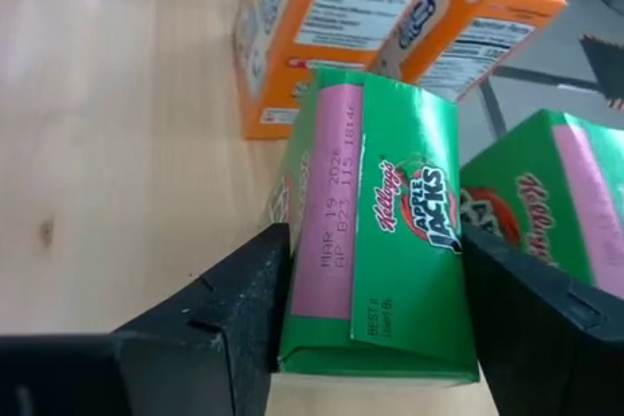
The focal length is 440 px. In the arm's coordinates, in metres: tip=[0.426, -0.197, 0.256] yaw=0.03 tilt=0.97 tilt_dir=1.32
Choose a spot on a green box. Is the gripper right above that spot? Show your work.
Green box: at (364, 196)
Where the gripper would land: (382, 246)
Error right in the picture ≈ -0.013 m
Error up in the picture ≈ 0.003 m
Picture right, in the arm's axes = (cos(yaw), sin(yaw)) = (cos(0.03), sin(0.03)) = (1.000, 0.030)
Picture up, in the arm's axes = (-sin(yaw), cos(yaw)) = (-0.030, 1.000)
Move = error right × picture right + error up × picture up = -0.013 × (1.000, 0.030) + 0.003 × (-0.030, 1.000) = (-0.013, 0.003) m
Goal = tip + move = (0.426, -0.197) + (-0.013, 0.003) = (0.413, -0.194) m
Distance to move = √((-0.013)² + 0.003²) = 0.013 m
Lined up (within 0.02 m)? 0.013 < 0.02, so yes
